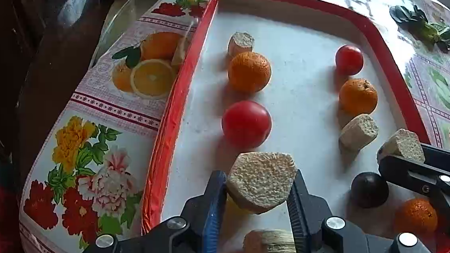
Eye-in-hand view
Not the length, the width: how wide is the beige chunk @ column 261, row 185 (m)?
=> 0.028 m
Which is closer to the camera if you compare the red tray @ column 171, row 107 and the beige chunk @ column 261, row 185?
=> The beige chunk
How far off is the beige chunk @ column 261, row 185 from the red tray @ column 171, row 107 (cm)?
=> 7.6 cm
